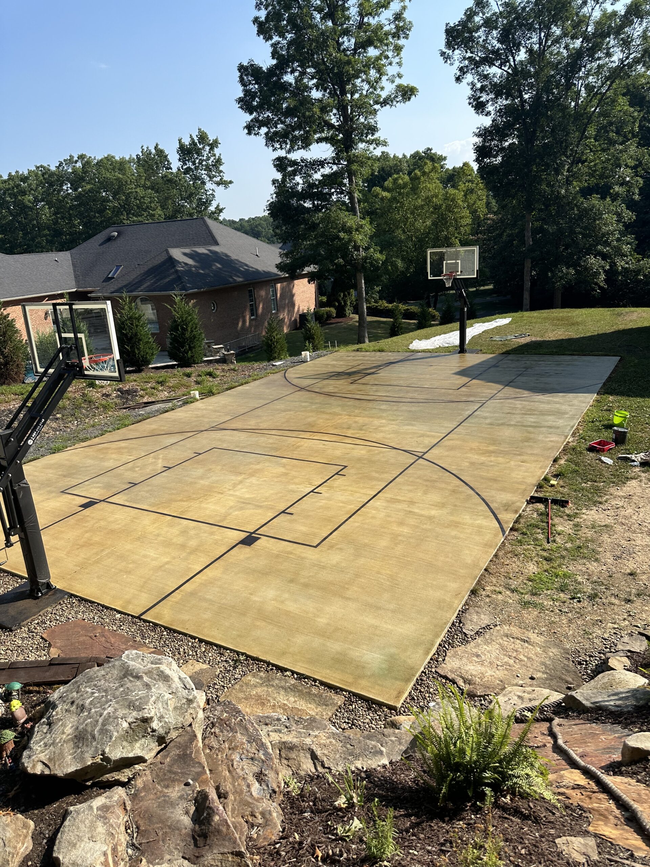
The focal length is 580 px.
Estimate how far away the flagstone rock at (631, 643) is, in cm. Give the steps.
Opposite edges: (617, 642), (648, 644)
Physical size: about 27.9 cm
Apparent size = sqrt((648 - 617)^2 + (644 - 642)^2) = 31 px
Distance = focal length * physical size / apparent size = 580 * 27.9 / 31 = 522.0 cm
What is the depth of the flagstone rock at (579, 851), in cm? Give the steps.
Opposite edges: (558, 848), (597, 848)
Physical size: about 18.8 cm
Apparent size = 597 - 558 = 39 px
Distance = focal length * physical size / apparent size = 580 * 18.8 / 39 = 279.6 cm
